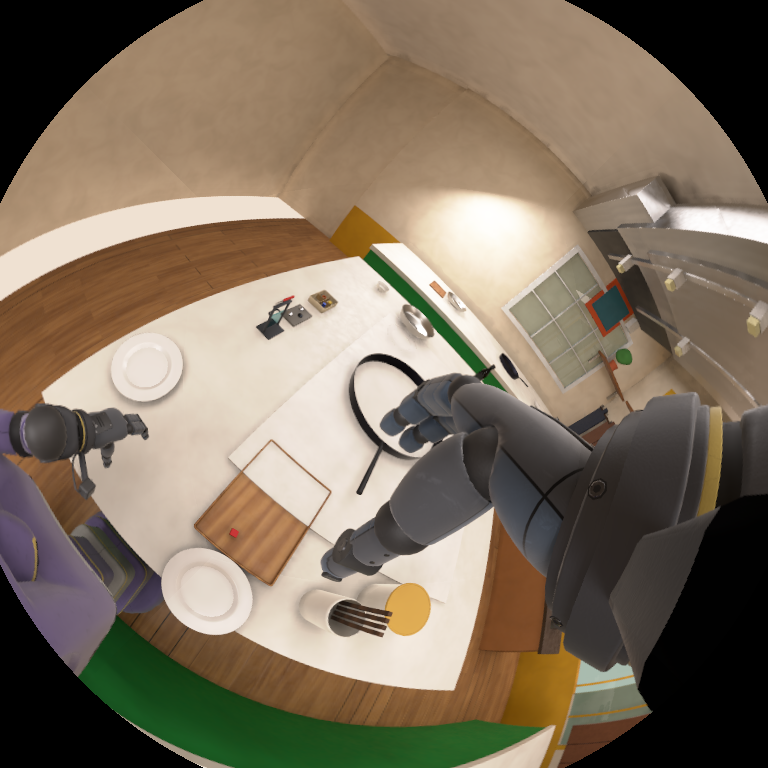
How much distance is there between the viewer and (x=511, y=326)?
12.755ft

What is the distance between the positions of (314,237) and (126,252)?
3146mm

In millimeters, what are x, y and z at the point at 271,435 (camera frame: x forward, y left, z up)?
(804, 384, -176)

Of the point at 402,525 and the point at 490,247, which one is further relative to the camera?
the point at 490,247

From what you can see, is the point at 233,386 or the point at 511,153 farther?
the point at 511,153

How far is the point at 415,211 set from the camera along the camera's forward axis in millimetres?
3459

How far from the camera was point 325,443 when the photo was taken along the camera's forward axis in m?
0.930

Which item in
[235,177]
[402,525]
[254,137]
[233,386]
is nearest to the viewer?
[402,525]

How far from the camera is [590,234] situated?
7.812 ft

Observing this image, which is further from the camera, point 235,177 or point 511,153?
point 235,177

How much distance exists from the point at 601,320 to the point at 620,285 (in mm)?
726

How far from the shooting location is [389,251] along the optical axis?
9.449 feet

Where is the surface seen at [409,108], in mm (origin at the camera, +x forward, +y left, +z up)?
(2457, -426, 4604)

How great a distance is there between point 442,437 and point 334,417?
90.2cm

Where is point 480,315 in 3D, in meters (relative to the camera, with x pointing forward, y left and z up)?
(4.003, -1.629, 1.156)

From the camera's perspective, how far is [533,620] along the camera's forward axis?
1.402 m

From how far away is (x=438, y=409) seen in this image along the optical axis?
0.443 feet

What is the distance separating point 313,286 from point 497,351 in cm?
296.6

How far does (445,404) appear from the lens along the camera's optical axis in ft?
0.402

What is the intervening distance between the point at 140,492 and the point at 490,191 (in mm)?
4659

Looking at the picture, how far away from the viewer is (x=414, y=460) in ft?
3.876

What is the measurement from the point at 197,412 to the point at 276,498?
378 mm

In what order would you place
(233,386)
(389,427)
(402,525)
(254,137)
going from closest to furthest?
1. (402,525)
2. (389,427)
3. (233,386)
4. (254,137)
